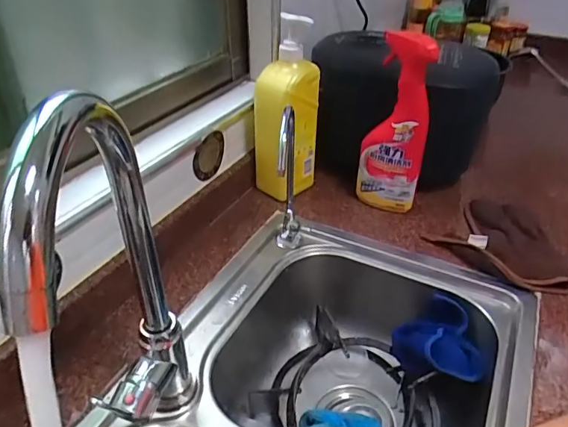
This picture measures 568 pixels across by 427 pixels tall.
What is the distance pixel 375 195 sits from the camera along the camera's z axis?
2.482 feet

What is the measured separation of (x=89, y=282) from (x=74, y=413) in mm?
141

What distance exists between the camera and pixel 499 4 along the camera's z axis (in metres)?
1.284

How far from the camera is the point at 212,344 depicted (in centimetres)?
56.7

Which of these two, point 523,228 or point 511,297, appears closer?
point 511,297

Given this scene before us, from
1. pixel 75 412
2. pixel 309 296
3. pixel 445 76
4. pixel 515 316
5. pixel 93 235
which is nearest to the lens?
pixel 75 412

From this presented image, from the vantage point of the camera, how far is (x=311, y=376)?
2.320 feet

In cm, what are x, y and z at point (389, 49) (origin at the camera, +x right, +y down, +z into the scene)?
(14.9, -23.1, 65.7)

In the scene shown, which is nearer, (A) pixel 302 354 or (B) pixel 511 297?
(B) pixel 511 297

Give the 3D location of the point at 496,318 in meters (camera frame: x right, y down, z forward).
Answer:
(0.279, 0.137, 0.608)

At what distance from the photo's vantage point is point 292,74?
0.686m

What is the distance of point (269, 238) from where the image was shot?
2.373ft

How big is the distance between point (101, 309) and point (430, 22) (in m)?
1.059

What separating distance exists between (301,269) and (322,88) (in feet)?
0.941

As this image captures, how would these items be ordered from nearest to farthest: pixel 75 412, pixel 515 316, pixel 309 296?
pixel 75 412, pixel 515 316, pixel 309 296

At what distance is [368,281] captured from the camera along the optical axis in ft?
2.324

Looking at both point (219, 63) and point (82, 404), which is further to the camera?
point (219, 63)

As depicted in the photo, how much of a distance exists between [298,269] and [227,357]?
16.8 cm

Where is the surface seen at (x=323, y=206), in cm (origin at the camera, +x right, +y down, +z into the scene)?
(6.5, -1.2, 76.9)

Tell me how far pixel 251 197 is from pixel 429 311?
335mm

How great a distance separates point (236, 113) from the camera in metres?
0.765

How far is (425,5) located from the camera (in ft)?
3.966

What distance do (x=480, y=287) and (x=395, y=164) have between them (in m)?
0.213
